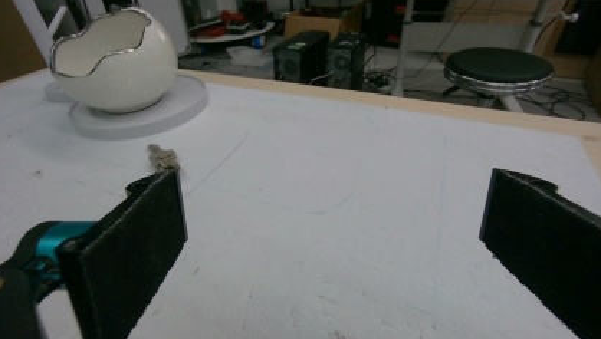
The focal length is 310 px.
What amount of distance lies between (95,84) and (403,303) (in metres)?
0.35

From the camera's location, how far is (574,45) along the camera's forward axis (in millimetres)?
1995

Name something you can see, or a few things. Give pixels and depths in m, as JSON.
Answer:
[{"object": "keys", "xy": [161, 158], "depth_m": 0.299}, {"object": "bowl", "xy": [112, 61], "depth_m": 0.313}]

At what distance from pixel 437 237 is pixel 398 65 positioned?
5.534ft

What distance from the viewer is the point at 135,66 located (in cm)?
32.9

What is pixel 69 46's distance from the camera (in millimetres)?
371

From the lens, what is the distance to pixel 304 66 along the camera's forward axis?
163.7cm

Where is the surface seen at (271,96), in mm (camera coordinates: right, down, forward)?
(-40, -98, 421)

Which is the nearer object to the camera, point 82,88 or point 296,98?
point 82,88

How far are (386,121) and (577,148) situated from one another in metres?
0.18

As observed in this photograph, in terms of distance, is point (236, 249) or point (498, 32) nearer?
point (236, 249)

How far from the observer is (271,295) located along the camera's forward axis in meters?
0.19

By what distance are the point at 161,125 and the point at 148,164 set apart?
2.58 inches

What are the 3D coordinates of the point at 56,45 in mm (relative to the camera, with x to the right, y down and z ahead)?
(-282, -144, 357)

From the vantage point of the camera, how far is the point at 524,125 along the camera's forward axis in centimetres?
33.1

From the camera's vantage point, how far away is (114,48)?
0.40m

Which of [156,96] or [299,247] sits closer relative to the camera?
[299,247]

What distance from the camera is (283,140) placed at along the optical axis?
0.33 m
